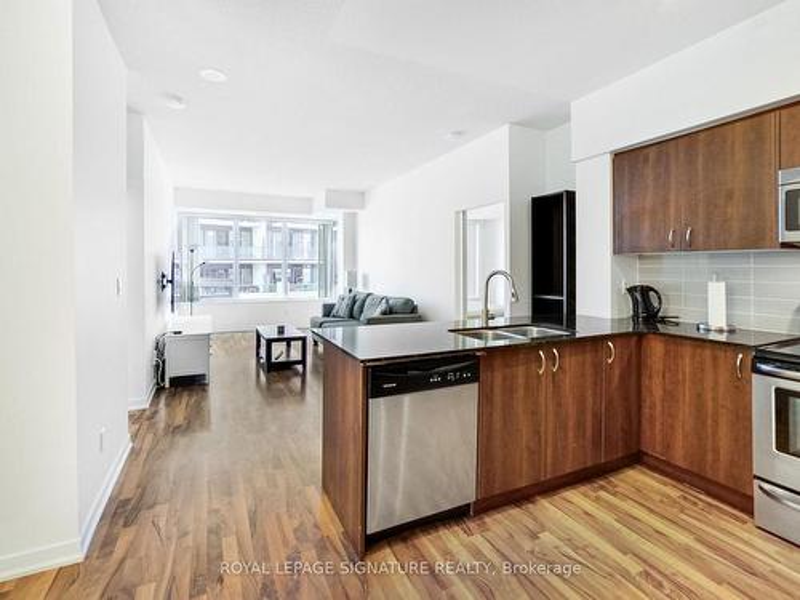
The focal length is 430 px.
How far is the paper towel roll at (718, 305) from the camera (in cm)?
279.1
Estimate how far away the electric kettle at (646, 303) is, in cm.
336.7
